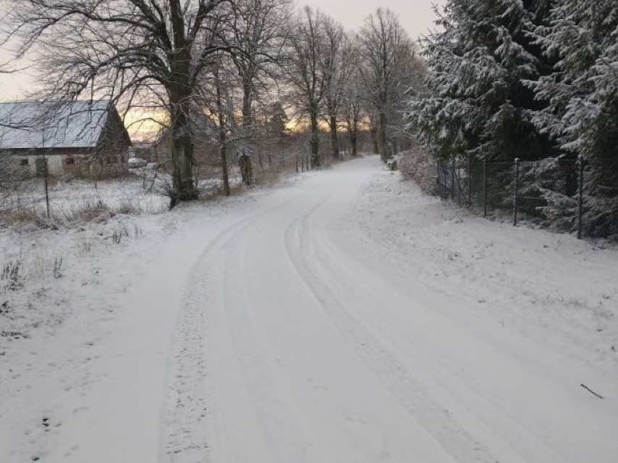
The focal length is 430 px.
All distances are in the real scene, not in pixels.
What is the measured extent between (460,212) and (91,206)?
13953 millimetres

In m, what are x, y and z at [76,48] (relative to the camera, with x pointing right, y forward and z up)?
(-7.82, 14.54, 6.18)

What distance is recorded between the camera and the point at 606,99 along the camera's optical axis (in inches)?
319

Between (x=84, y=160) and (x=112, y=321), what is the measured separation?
11.6 meters

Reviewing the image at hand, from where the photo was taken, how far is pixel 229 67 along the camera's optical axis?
60.6 ft

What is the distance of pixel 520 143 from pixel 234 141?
11.6 m

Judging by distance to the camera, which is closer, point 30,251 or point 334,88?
point 30,251

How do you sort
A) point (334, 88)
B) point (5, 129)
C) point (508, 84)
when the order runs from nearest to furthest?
point (5, 129)
point (508, 84)
point (334, 88)

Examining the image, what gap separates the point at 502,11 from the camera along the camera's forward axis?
1226cm

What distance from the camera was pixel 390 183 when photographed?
27035 millimetres

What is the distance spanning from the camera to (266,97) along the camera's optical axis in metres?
20.7

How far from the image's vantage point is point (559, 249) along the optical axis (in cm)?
907

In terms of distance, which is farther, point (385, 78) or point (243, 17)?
point (385, 78)

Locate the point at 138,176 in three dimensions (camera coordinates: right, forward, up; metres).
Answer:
(-7.64, 19.34, 2.46)

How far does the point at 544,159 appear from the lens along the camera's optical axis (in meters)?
11.1

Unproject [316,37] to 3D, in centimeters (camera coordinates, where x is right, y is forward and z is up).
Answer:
(75, 4041, 1817)

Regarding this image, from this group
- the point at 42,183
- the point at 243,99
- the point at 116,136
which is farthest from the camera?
the point at 42,183

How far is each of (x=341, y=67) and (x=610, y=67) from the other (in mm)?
43858

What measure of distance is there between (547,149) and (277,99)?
14600mm

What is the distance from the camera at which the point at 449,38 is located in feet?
47.1

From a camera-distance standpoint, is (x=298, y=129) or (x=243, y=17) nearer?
(x=243, y=17)

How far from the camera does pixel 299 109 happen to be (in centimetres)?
4290

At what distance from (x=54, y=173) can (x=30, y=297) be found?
40989 millimetres
